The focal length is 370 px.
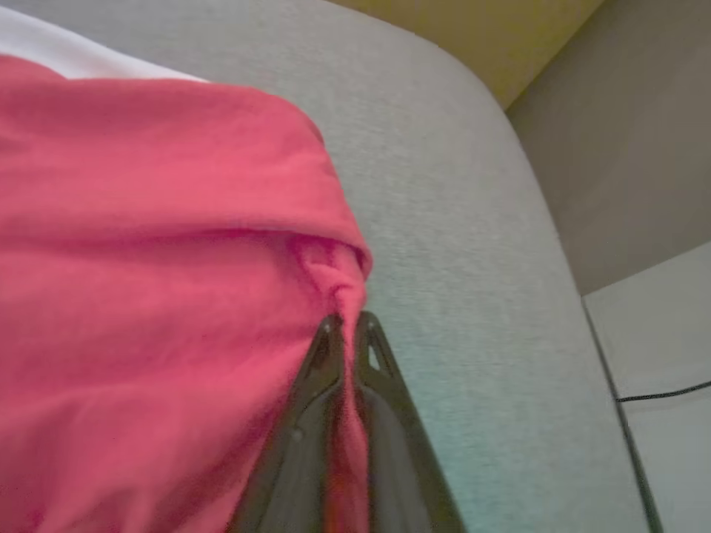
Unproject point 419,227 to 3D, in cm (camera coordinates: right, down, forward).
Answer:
(3.4, -2.0, 19.7)

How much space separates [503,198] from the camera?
0.244 metres

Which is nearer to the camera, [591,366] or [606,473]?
[606,473]

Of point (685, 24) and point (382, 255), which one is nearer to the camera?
point (382, 255)

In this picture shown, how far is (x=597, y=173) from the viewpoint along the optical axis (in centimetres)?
41.1

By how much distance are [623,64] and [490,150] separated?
0.241m

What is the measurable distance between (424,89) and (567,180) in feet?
0.857

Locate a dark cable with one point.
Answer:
[707,384]

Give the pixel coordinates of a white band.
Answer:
(18, 44)

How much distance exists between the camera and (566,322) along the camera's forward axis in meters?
0.209

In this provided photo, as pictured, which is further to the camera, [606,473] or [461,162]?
[461,162]

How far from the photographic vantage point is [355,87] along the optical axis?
0.787 feet

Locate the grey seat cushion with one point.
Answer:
(462, 223)

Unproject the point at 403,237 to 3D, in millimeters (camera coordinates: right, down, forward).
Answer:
(24, -14, 188)

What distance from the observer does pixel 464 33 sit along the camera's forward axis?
1.209 ft

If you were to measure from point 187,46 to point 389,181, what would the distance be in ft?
0.422

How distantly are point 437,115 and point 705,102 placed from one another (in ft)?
0.856

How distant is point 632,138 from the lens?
0.379 metres

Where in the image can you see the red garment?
(92, 223)

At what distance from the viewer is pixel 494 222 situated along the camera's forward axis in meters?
0.224

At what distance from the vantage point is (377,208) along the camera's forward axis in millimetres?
192
